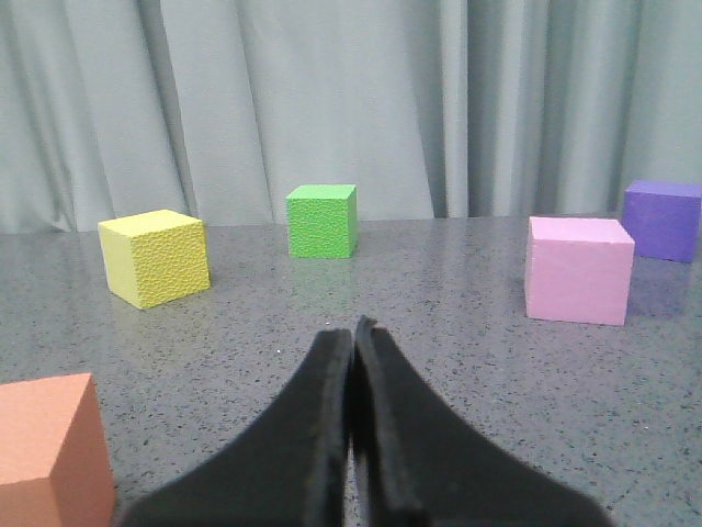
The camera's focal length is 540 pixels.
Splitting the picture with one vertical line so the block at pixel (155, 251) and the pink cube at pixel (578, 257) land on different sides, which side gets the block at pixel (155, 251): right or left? Left
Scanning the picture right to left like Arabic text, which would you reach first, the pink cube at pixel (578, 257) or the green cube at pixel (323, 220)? The pink cube
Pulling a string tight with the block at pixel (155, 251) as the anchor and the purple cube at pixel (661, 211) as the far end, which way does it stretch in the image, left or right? Right
